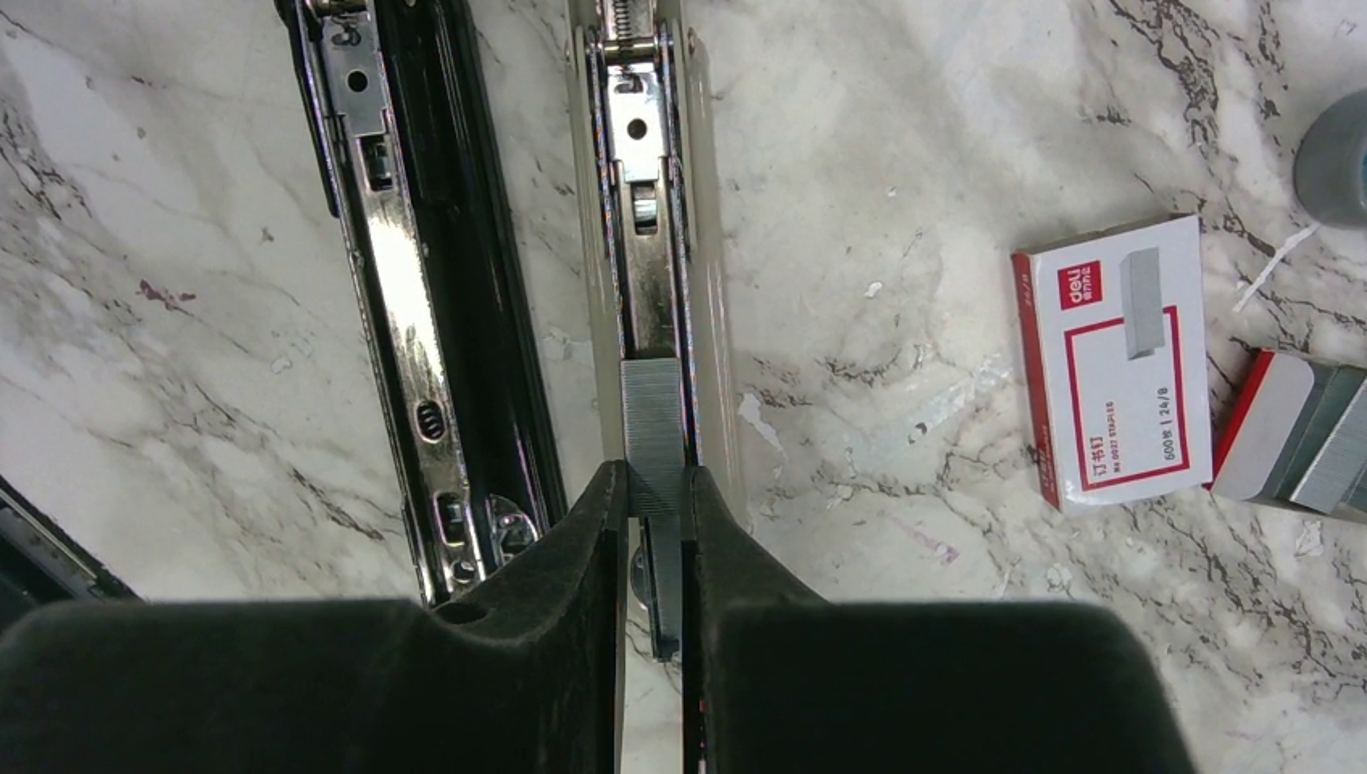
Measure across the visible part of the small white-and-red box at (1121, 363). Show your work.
Actual span ≈ 4.1 cm
Endpoints: (1028, 375), (1204, 354)
Span in pixels = sqrt((1204 - 1028)^2 + (375 - 354)^2) = 177 px
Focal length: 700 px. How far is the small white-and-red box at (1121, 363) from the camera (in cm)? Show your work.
Depth = focal length * actual span / span in pixels = 700 * 4.1 / 177 = 16.2 cm
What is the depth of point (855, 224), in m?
0.17
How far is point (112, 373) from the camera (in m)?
0.18
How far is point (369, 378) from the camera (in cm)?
18.4
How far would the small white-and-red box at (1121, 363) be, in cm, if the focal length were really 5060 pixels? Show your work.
Depth = focal length * actual span / span in pixels = 5060 * 4.1 / 177 = 117.2 cm
